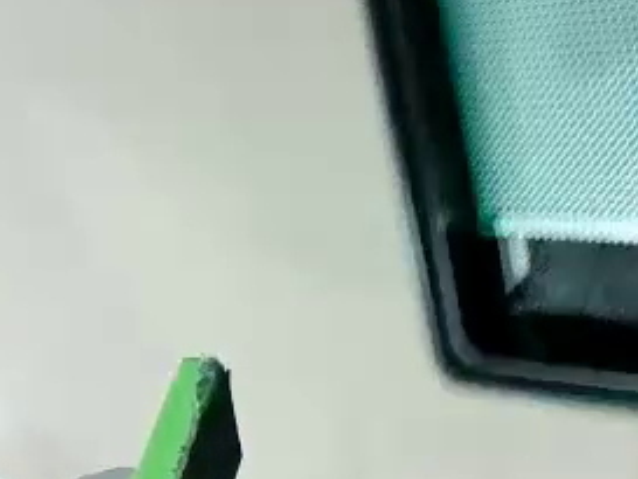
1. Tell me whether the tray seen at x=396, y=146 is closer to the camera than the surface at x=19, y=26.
Yep
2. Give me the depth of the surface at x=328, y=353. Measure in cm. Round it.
That's 31 centimeters.
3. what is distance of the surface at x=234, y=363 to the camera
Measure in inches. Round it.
14 inches, roughly.
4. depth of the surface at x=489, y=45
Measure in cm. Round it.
Roughly 21 centimeters from the viewpoint.
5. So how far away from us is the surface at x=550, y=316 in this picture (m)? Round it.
The surface at x=550, y=316 sits about 0.23 meters away.
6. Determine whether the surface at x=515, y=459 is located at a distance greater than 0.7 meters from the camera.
Nope
